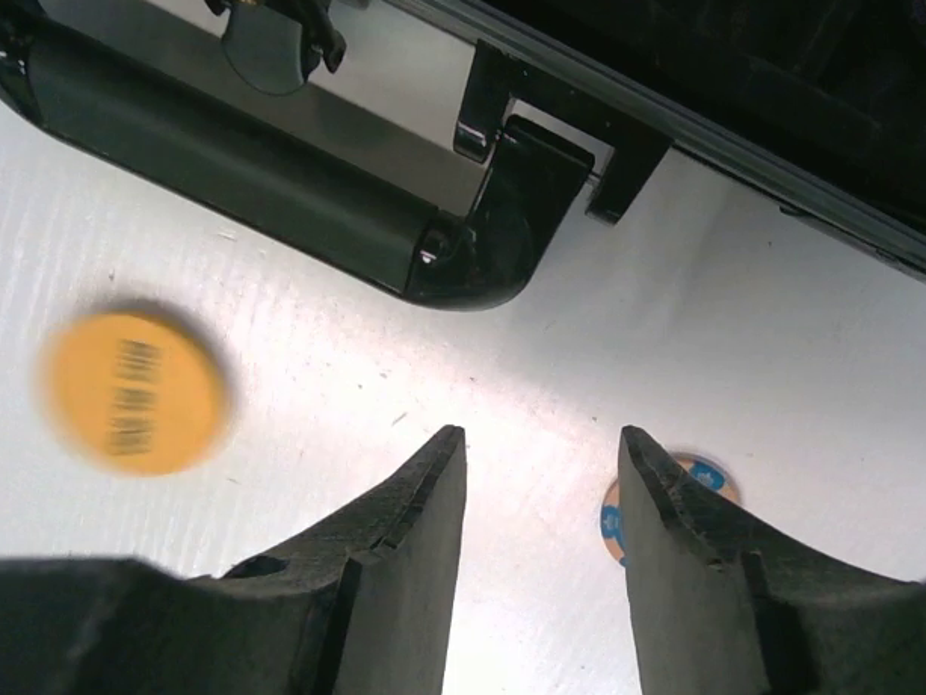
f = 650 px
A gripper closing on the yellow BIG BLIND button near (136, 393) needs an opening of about 4.8 centimetres.
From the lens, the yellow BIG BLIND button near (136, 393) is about 17.8 centimetres away.
